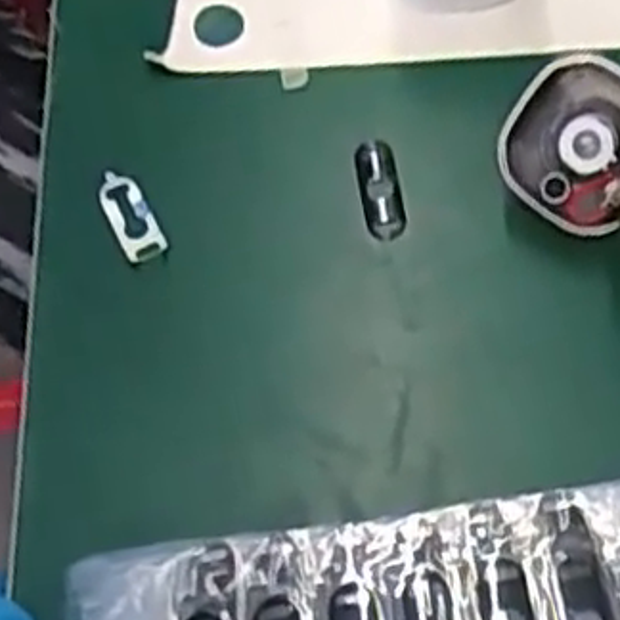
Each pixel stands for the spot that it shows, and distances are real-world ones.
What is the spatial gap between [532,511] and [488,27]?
21.1 cm

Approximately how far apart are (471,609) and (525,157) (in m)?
0.16

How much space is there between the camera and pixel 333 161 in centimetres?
47.8

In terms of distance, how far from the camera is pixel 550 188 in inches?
17.28

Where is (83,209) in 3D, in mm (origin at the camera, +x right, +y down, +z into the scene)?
(-83, -36, 475)

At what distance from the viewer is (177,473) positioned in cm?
42.3

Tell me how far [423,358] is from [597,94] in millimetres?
108

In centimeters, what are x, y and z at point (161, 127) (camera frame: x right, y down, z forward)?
(-5.6, -7.0, 49.8)

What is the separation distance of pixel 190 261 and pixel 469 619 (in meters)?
0.17

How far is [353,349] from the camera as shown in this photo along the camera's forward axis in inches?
17.36

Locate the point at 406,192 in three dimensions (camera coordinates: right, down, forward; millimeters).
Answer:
(36, -43, 472)

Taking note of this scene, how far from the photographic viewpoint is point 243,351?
44.1 cm

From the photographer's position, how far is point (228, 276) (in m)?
0.46

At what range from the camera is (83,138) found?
490 mm

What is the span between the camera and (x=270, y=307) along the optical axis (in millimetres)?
452

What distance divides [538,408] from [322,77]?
16.0 cm

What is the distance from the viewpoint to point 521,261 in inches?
17.81
